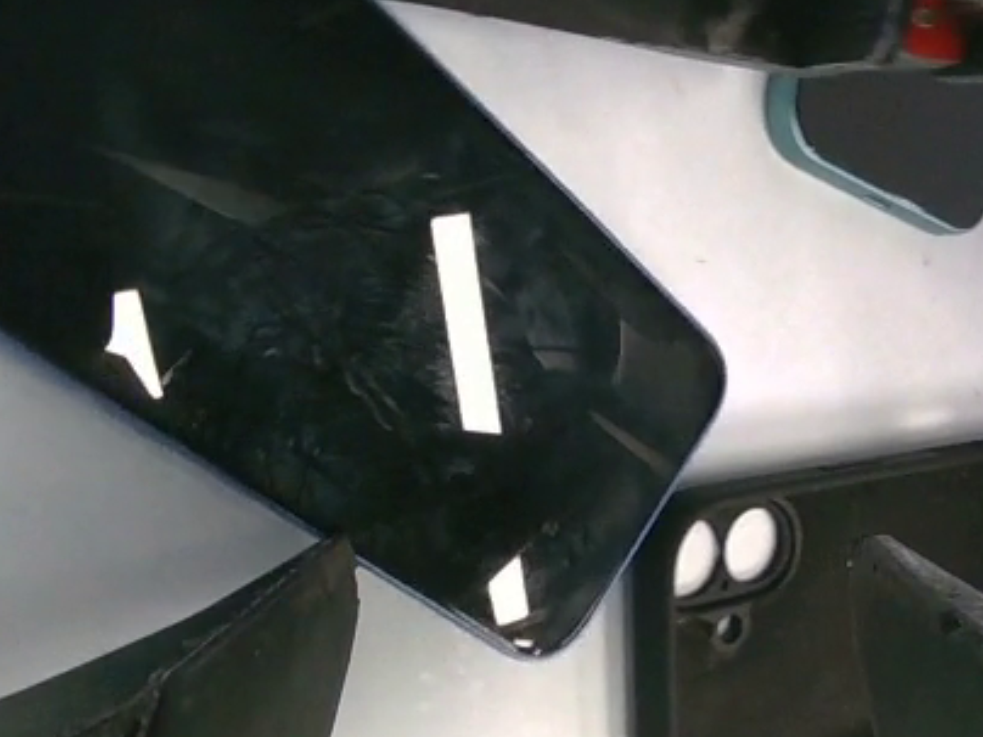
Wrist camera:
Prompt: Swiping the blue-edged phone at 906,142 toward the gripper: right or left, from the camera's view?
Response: left

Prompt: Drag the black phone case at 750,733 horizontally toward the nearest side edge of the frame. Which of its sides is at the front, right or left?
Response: right

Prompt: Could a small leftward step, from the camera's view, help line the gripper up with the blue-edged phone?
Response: no

